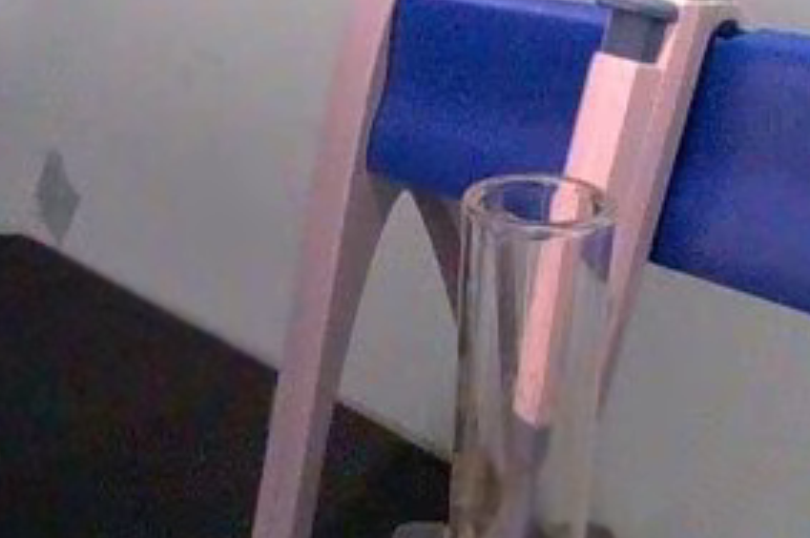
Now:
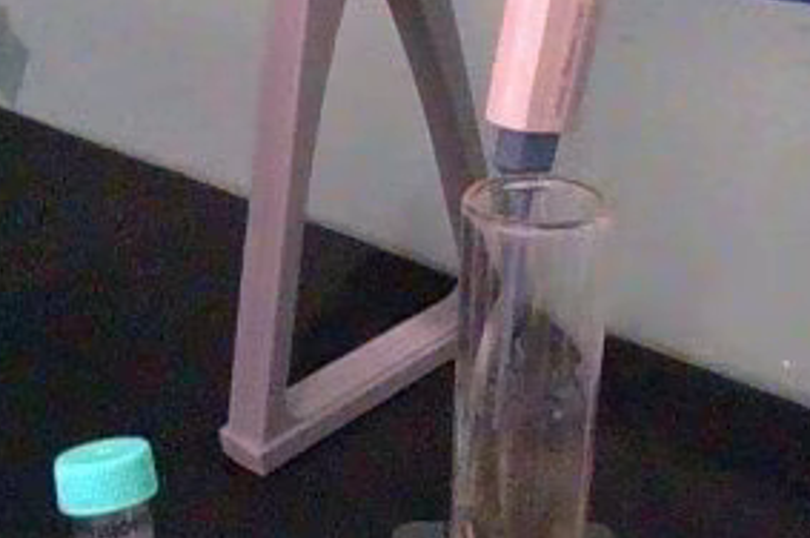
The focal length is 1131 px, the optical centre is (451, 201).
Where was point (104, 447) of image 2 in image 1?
out of view
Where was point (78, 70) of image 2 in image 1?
[124, 222]
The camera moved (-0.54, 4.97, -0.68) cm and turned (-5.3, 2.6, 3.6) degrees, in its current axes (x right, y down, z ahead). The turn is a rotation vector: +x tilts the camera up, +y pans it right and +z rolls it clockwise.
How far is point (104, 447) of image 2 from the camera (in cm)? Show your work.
Match in image 1: out of view, so can't triangulate
Estimated depth ≈ 25.4 cm
